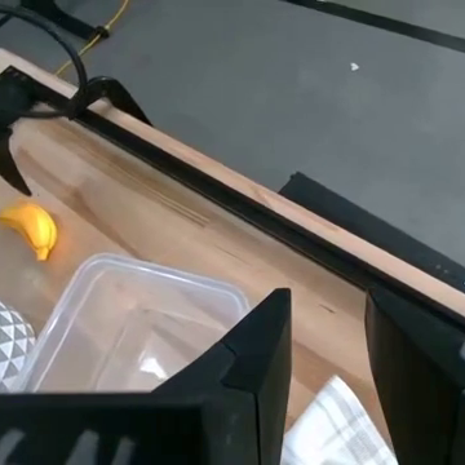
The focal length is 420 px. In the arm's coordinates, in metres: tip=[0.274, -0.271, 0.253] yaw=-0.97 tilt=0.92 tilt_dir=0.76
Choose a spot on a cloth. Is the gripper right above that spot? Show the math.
Cloth: pixel (332, 438)
Going straight down, the gripper lands at: (374, 426)
Offset right in the picture ≈ -0.031 m
Offset up in the picture ≈ -0.010 m
Picture right, in the arm's axes = (cos(yaw), sin(yaw)) = (cos(-0.97), sin(-0.97)) = (0.565, -0.825)
Picture up, in the arm's axes = (-sin(yaw), cos(yaw)) = (0.825, 0.565)
Move = offset right × picture right + offset up × picture up = -0.031 × (0.565, -0.825) + (-0.010) × (0.825, 0.565) = (-0.026, 0.020) m
Goal = tip + move = (0.274, -0.271) + (-0.026, 0.020) = (0.248, -0.251) m
Distance to move = √((-0.026)² + 0.020²) = 0.033 m
Lined up (within 0.02 m)? 0.033 ≥ 0.02, so no
